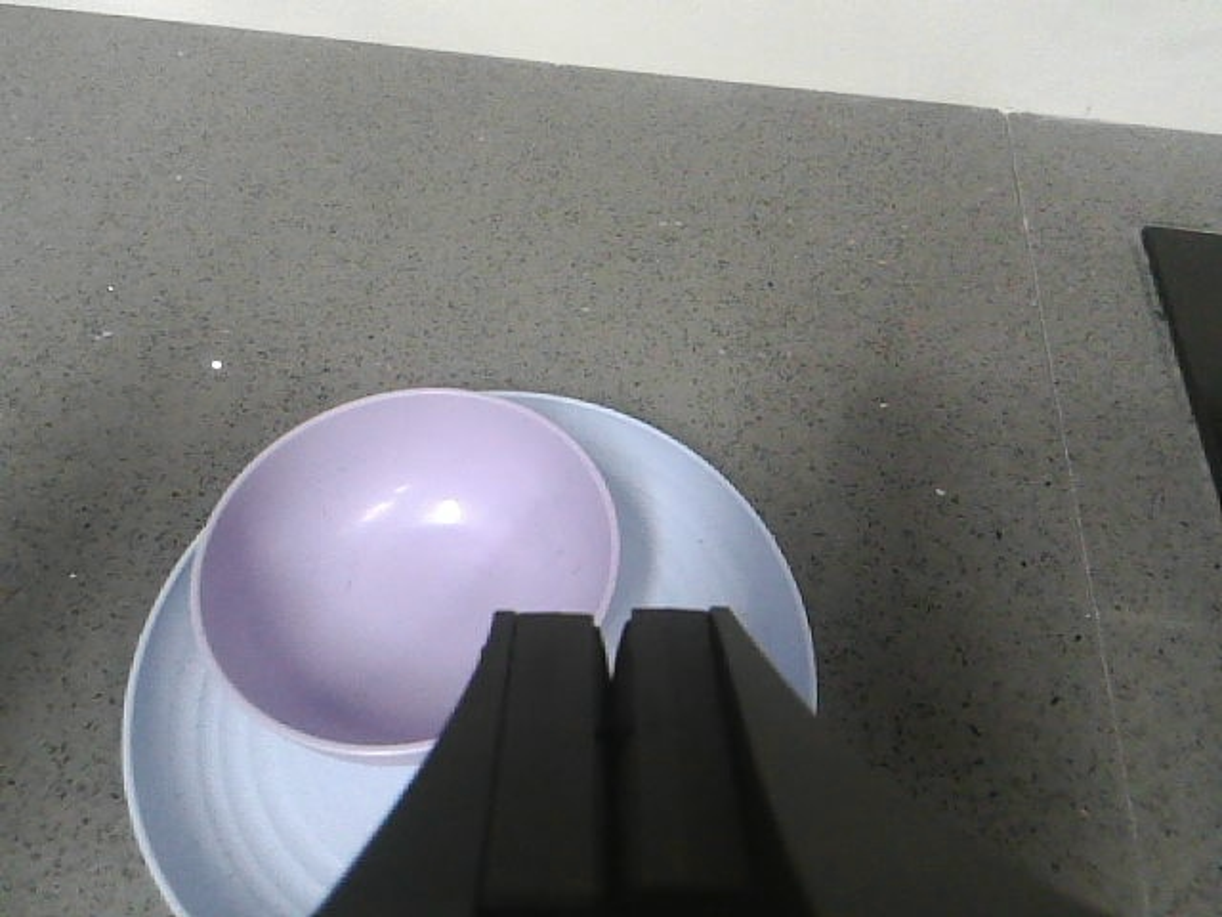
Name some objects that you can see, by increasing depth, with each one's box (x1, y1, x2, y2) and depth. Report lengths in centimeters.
- light blue plate: [122, 394, 815, 917], 29.8 cm
- pink bowl: [191, 390, 619, 762], 34.1 cm

